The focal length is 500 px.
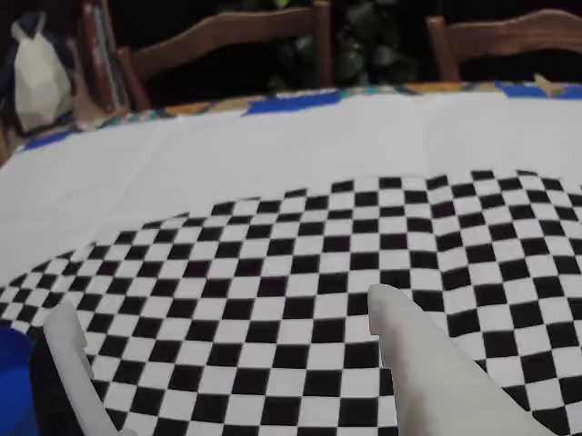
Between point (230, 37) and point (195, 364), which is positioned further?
point (230, 37)

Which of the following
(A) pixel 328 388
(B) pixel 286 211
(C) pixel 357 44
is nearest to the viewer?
(A) pixel 328 388

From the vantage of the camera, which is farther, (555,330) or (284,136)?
(284,136)

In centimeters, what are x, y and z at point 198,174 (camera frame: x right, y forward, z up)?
(-12.5, 47.5, 3.8)

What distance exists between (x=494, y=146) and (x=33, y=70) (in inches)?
45.51

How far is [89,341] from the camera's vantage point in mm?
295

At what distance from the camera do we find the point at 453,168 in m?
0.424

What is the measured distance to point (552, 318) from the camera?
0.267 meters

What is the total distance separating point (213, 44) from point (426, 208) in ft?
1.784

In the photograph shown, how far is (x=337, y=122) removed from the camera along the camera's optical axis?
1.746ft

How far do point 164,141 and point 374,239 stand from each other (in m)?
0.318

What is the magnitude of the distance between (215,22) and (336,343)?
0.641m

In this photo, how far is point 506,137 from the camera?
0.462 metres

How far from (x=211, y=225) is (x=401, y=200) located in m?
0.153

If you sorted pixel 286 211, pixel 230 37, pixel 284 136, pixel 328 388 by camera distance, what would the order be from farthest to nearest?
pixel 230 37 → pixel 284 136 → pixel 286 211 → pixel 328 388

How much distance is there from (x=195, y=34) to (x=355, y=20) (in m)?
0.363

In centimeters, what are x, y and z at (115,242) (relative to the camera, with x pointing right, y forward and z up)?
(-18.1, 39.2, -2.4)

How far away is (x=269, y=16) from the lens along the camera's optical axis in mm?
776

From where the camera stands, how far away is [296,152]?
48.6 centimetres

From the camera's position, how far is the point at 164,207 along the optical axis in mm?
431

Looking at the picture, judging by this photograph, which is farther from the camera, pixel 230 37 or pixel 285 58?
pixel 285 58

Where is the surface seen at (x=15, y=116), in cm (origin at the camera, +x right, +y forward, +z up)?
(-87.7, 110.7, 27.3)

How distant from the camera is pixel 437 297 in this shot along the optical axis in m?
0.300
